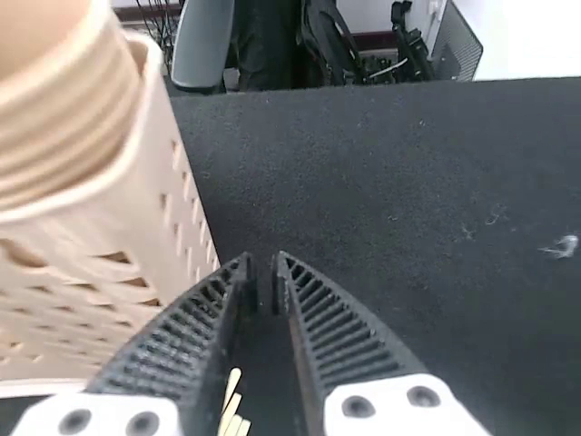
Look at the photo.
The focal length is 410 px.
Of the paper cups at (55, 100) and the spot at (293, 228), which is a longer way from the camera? The spot at (293, 228).
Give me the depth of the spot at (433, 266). Roughly 265mm.
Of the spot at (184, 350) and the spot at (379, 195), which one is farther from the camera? The spot at (379, 195).
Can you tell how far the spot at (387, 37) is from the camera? Roughly 1644mm.
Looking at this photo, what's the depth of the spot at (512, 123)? Roughly 339mm.
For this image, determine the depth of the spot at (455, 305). Roughly 248mm.
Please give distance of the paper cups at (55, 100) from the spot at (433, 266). Roughly 232mm.
